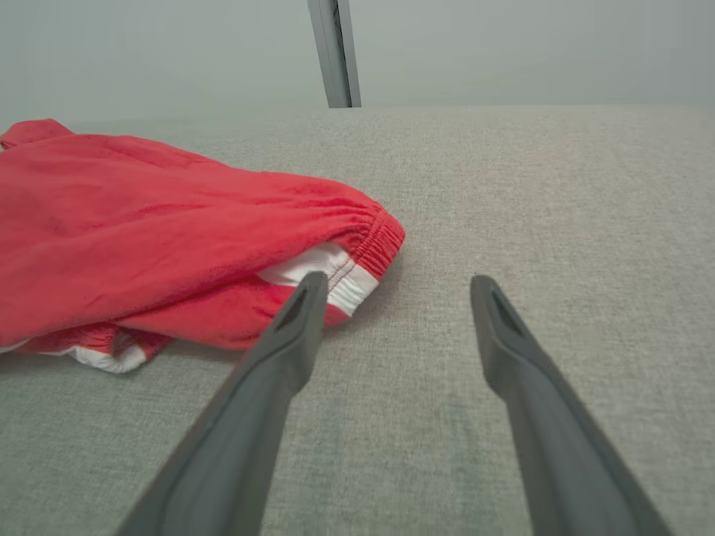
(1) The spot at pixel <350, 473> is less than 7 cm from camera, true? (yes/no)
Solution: no
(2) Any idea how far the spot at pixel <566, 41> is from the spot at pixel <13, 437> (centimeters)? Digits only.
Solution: 72.6
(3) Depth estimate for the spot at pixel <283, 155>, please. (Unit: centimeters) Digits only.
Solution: 30.3
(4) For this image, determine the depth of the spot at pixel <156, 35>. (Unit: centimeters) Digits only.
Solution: 66.0
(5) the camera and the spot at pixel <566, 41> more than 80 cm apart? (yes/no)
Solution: no
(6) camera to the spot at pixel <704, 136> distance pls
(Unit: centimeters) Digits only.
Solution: 25.7
